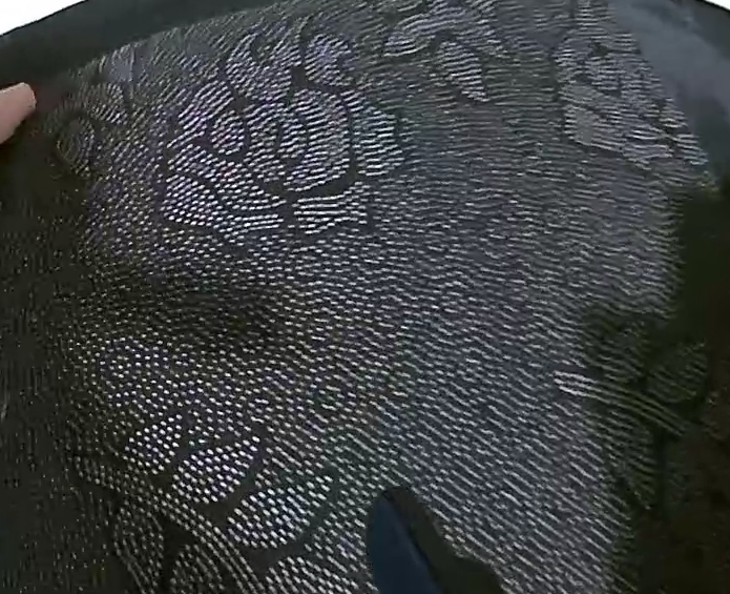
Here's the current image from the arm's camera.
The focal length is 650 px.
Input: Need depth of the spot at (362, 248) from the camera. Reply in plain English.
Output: Looking through the camera, the spot at (362, 248) is about 22.3 centimetres away.
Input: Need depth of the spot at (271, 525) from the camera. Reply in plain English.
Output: Looking through the camera, the spot at (271, 525) is about 18.7 centimetres away.
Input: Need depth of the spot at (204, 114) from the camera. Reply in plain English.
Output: Looking through the camera, the spot at (204, 114) is about 24.6 centimetres away.
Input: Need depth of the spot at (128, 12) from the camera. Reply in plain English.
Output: Looking through the camera, the spot at (128, 12) is about 27.9 centimetres away.
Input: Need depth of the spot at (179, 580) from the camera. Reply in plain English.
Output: Looking through the camera, the spot at (179, 580) is about 18.0 centimetres away.
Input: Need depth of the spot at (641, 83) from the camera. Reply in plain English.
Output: Looking through the camera, the spot at (641, 83) is about 25.2 centimetres away.
